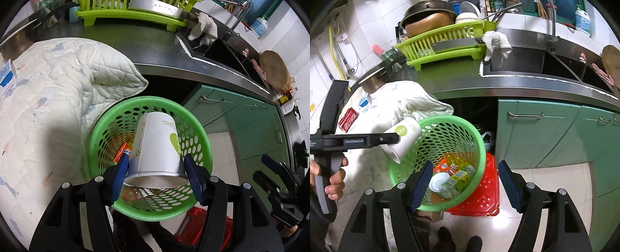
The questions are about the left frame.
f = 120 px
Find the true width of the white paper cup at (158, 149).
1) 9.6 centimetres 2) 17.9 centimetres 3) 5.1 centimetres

3)

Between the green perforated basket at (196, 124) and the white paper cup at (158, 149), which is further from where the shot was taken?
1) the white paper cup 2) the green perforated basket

2)

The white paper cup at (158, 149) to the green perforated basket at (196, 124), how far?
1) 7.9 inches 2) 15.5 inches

1)

